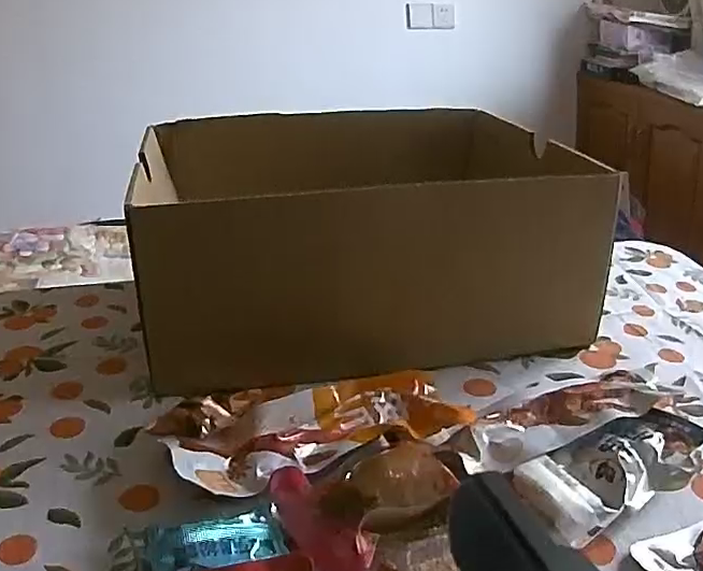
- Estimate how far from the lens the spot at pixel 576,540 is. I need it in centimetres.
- 28 centimetres.
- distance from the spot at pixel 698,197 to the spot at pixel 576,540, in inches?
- 71 inches.
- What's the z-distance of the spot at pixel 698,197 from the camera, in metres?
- 1.76 metres.
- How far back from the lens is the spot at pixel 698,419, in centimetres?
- 37 centimetres.
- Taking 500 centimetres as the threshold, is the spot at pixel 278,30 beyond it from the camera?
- No.
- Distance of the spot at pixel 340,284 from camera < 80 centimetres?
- Yes.
